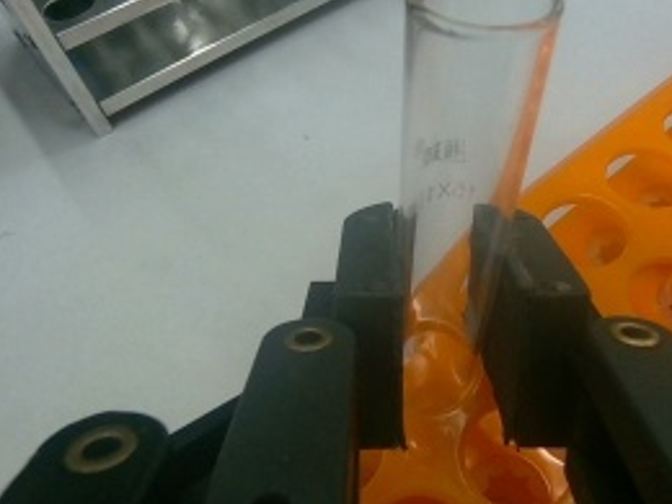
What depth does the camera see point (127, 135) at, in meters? ~0.236 meters.
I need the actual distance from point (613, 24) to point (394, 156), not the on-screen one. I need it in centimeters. ~12.1 centimeters.
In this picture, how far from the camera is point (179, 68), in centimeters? ~24.0 centimeters.
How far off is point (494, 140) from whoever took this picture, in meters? ~0.066 meters.
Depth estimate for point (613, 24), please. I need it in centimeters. ~23.2 centimeters.
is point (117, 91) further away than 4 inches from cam Yes.
